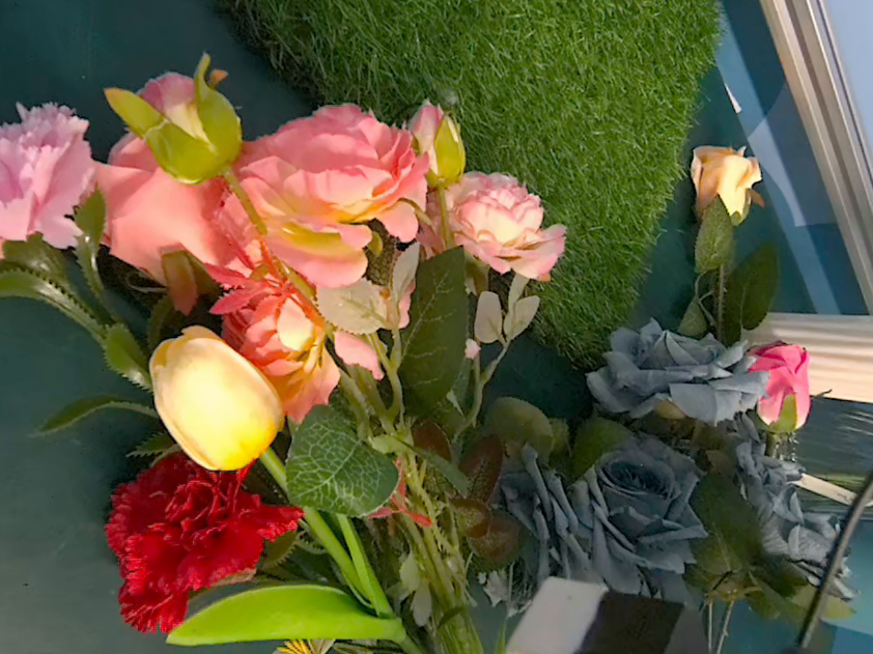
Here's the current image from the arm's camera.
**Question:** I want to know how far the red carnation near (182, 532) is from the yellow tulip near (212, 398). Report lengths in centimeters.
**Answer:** 5 cm.

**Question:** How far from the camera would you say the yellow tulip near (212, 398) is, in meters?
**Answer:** 0.20 m.

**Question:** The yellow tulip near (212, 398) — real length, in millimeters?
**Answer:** 43 mm.

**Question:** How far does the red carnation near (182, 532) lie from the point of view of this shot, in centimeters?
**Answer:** 22 cm.

